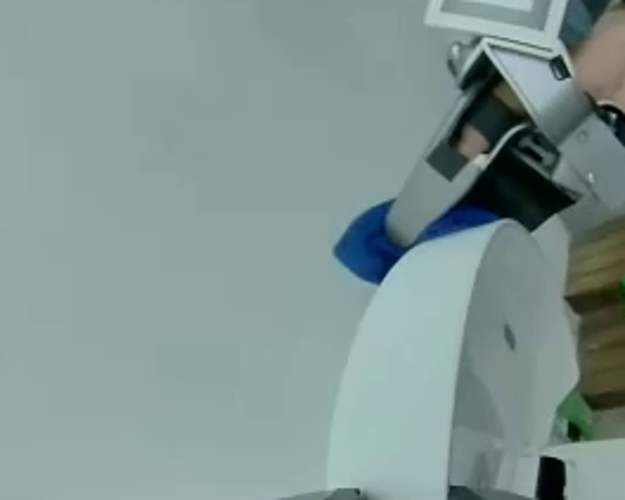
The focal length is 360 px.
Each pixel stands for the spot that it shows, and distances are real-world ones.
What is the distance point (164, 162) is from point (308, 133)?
0.29 meters

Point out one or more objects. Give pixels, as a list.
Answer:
- toilet lid (410, 385)

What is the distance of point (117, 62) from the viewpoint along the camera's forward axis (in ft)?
1.97

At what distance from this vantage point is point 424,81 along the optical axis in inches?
41.99

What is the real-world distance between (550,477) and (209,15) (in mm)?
1088

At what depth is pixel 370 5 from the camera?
1.10 meters

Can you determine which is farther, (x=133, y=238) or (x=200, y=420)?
(x=133, y=238)

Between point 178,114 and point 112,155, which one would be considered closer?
point 112,155

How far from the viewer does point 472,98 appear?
17.4 cm

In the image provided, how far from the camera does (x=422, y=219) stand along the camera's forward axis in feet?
0.70

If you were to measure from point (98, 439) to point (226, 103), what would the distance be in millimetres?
573

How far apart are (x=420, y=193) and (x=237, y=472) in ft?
1.42

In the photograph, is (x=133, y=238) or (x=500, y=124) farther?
(x=133, y=238)

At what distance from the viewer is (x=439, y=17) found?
0.16m

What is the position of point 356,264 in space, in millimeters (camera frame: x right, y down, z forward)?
(30, 10, 247)

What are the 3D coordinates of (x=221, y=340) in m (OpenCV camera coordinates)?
(-0.131, 0.123, 0.501)

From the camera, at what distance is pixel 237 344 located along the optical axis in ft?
1.67

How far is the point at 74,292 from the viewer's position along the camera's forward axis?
44.3 centimetres
